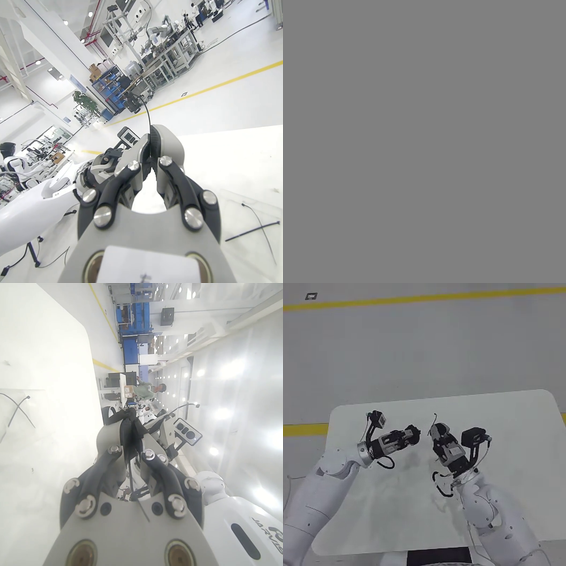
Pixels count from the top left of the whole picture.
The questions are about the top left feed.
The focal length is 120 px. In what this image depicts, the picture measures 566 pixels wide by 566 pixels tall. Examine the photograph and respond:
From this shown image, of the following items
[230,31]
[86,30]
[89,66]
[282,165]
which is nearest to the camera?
[282,165]

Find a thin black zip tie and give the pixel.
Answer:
[147, 113]

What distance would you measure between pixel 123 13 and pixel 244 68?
3.984 meters

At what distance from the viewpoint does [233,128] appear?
3.808 ft

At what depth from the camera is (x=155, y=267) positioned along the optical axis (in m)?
0.049

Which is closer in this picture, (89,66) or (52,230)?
(52,230)

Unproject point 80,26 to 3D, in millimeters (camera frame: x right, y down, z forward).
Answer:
(-2625, -4992, 4993)

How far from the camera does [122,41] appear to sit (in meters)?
3.558

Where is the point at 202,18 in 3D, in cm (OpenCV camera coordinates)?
(233.9, -478.0, 407.9)

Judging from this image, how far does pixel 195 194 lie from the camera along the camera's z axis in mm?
72

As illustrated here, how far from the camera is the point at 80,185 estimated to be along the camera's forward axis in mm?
262

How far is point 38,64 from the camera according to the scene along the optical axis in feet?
18.231

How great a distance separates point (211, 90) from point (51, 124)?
277.27 inches

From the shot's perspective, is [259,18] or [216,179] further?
[259,18]

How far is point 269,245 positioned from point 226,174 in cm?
14.1

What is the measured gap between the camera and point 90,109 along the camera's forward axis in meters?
5.322

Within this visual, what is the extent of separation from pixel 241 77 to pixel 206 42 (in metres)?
3.272

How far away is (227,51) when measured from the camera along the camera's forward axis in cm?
238.3
